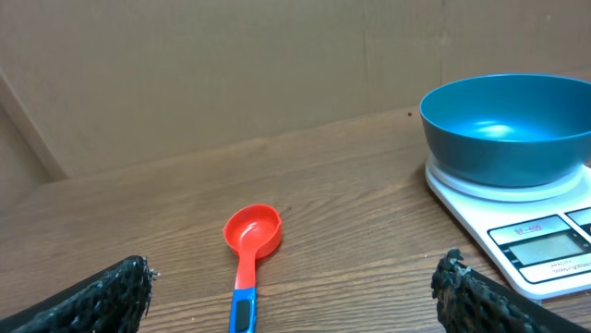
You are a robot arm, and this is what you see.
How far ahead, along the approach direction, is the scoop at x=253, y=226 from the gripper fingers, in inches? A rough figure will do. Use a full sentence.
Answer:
Ignoring sideways offset, the scoop at x=253, y=226 is ahead of the fingertips along the tool axis by 9 inches.
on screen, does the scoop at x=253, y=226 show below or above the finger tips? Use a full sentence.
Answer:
The scoop at x=253, y=226 appears above the finger tips in the camera image.
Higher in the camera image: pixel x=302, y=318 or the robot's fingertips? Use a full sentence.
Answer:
In the camera image, the robot's fingertips appear higher than pixel x=302, y=318.
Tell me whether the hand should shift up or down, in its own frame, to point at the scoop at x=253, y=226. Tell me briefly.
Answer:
The gripper should go down.
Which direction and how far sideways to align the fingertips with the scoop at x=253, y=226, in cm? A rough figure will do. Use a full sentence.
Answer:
Measured sideways from the fingers, the position of the scoop at x=253, y=226 is 5 centimeters to the left.
